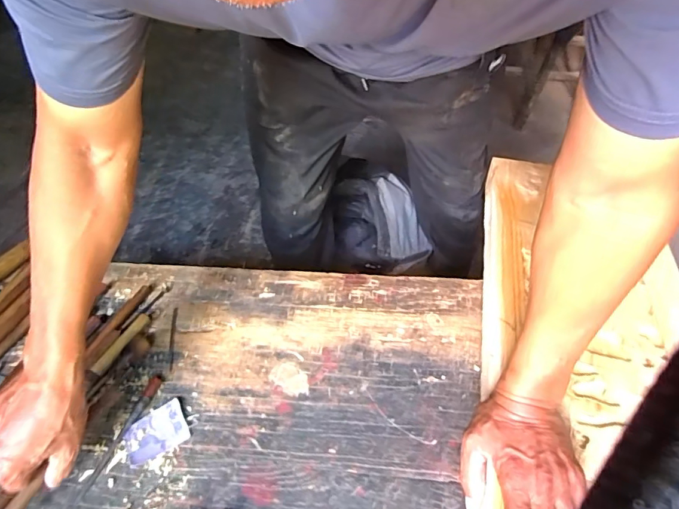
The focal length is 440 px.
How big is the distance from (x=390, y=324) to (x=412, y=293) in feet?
0.235

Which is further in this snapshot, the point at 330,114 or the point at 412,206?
the point at 412,206

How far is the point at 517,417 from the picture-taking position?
0.468 m

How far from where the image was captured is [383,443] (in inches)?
21.85

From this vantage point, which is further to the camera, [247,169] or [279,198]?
[247,169]

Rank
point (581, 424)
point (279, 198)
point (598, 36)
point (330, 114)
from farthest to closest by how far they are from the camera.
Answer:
1. point (279, 198)
2. point (330, 114)
3. point (581, 424)
4. point (598, 36)

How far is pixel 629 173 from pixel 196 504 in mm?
527

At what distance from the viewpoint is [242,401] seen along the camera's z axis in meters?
0.586

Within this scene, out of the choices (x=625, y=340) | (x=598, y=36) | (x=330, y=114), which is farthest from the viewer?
(x=330, y=114)

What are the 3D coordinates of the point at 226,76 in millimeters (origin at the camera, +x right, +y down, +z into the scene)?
(-633, -1004, 2350)

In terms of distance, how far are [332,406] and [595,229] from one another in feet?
1.243

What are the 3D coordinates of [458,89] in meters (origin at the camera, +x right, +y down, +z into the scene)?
(0.169, -0.236, 0.613)

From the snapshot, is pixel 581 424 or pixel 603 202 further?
pixel 581 424

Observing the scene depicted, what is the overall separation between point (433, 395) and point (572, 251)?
298 mm

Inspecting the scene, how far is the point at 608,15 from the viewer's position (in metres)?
0.236

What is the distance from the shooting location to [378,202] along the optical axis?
109.5 centimetres

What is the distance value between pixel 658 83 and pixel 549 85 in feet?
6.637

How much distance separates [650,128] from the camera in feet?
0.869

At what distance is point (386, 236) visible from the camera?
3.519 ft

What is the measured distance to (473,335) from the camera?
2.145 feet

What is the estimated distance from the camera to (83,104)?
33.2 centimetres

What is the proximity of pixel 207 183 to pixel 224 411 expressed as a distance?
1.261m

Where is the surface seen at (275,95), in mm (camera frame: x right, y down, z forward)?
(-95, -236, 624)
